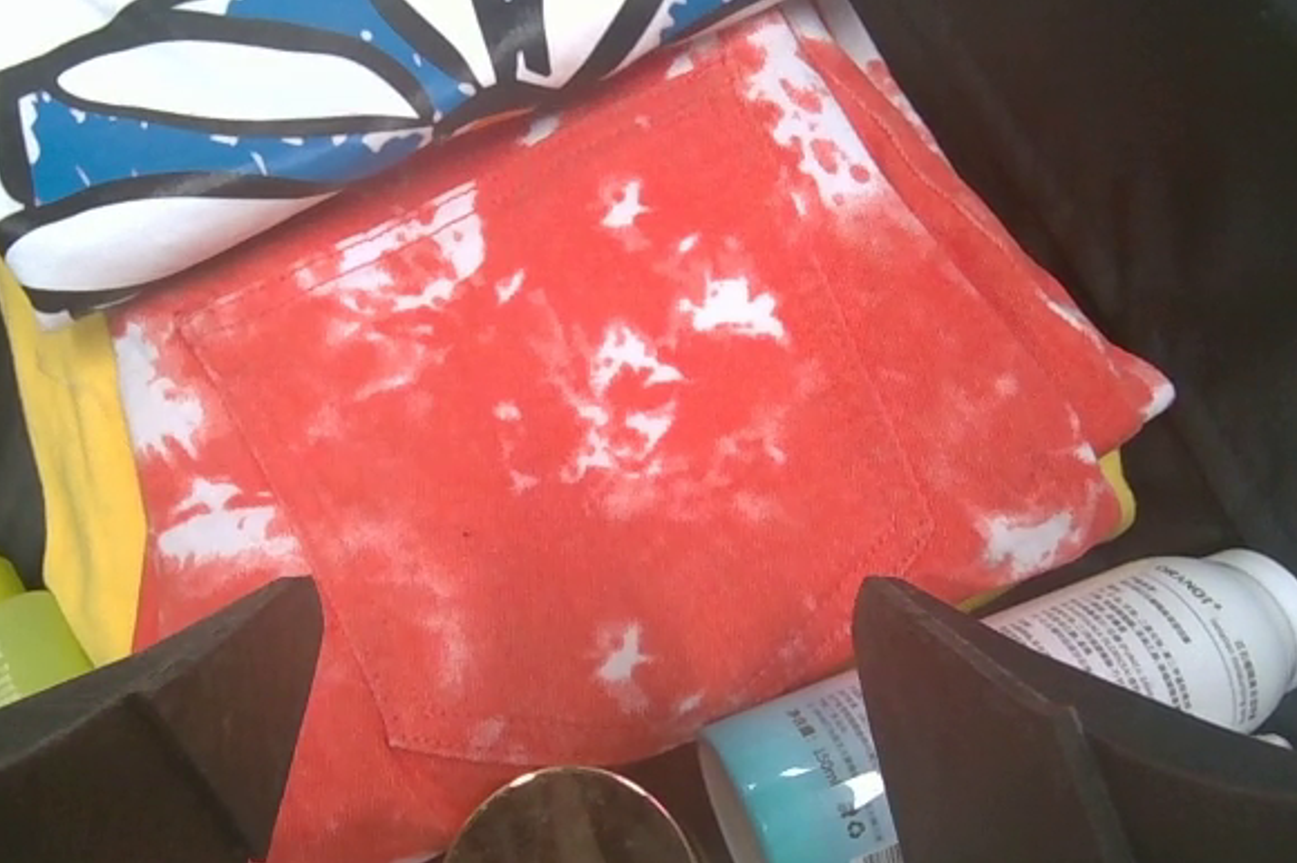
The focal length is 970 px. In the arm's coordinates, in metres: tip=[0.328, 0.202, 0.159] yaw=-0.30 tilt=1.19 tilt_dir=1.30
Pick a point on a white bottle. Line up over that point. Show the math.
White bottle: at (1197, 631)
Spot straight below the gripper: (611, 657)
Gap right in the picture ≈ 0.125 m
Gap up in the picture ≈ 0.003 m
Picture right, in the arm's axes = (cos(yaw), sin(yaw)) = (cos(-0.30), sin(-0.30)) = (0.955, -0.296)
Picture up, in the arm's axes = (-sin(yaw), cos(yaw)) = (0.296, 0.955)
Move = gap right × picture right + gap up × picture up = 0.125 × (0.955, -0.296) + 0.003 × (0.296, 0.955) = (0.120, -0.034) m
Goal = tip + move = (0.328, 0.202) + (0.120, -0.034) = (0.448, 0.168) m
Distance to move = √(0.120² + (-0.034)²) = 0.125 m
Lined up to begin with (within 0.02 m)? 0.125 ≥ 0.02, so no
